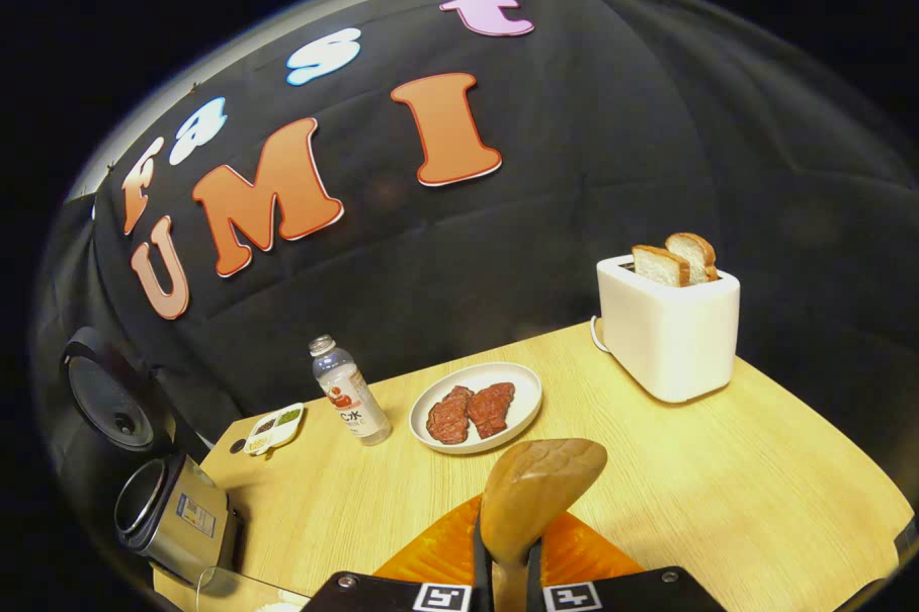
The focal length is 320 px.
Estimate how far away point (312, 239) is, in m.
0.528
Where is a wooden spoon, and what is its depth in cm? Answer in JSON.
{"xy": [544, 474], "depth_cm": 8.5}
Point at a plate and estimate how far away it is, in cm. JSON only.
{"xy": [489, 373], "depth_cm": 52.2}
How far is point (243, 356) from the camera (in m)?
0.637
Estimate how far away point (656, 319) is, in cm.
31.0
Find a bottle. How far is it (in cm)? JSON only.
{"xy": [336, 373], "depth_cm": 40.8}
